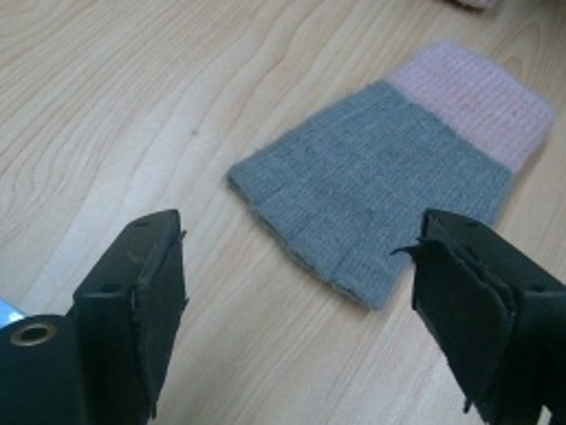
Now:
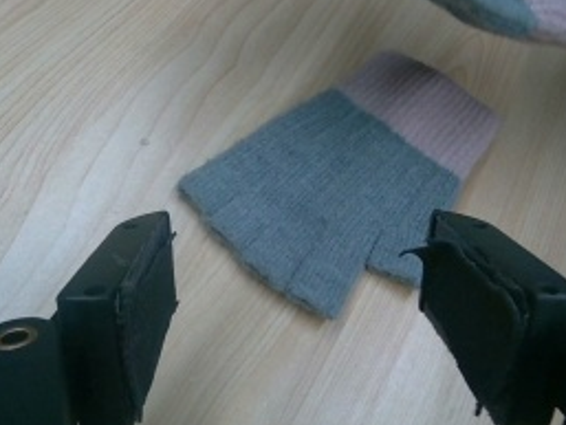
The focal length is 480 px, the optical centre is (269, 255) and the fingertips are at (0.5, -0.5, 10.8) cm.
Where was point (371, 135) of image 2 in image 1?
[420, 127]
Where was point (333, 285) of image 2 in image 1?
[379, 276]
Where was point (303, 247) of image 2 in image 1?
[349, 238]
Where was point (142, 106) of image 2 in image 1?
[192, 97]
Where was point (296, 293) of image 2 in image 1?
[341, 284]
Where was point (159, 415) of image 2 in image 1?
[205, 397]
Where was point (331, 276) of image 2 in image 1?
[377, 267]
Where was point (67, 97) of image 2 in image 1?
[122, 89]
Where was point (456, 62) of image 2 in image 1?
[511, 54]
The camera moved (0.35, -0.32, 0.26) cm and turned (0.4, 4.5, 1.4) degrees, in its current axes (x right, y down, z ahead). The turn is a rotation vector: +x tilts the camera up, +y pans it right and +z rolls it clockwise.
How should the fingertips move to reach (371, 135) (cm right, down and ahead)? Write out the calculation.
Same point in image 1: (420, 127)
Lens distortion: small
With the camera's turn undone = (420, 127) rotated by (-0.4, -4.5, -1.4) degrees = (376, 130)
Disparity in x = 376 - 371 = 5 px, too small to triangulate
Estimated depth: about 25.4 cm
Right of the camera = (x - centre x) * depth / focal length = (371 - 269) * 25.4 / 480 = 5.4 cm
Down from the camera = (y - centre y) * depth / focal length = (135 - 255) * 25.4 / 480 = -6.3 cm
Offset = (right, down, depth) - fingertips = (5.4, -6.3, 25.4) - (0.5, -0.5, 10.8) = (4.9, -5.8, 14.6) cm
Between the fingers? no
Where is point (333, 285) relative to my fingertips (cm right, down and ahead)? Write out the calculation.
Same point in image 1: (379, 276)
Lens distortion: small
With the camera's turn undone = (379, 276) rotated by (-0.4, -4.5, -1.4) degrees = (340, 277)
Disparity in y = 277 - 285 = -8 px, too small to triangulate
Estimated depth: about 20.9 cm
Right of the camera = (x - centre x) * depth / focal length = (333 - 269) * 20.9 / 480 = 2.8 cm
Down from the camera = (y - centre y) * depth / focal length = (285 - 255) * 20.9 / 480 = 1.3 cm
Offset = (right, down, depth) - fingertips = (2.8, 1.3, 20.9) - (0.5, -0.5, 10.8) = (2.3, 1.8, 10.1) cm
Between the fingers? no
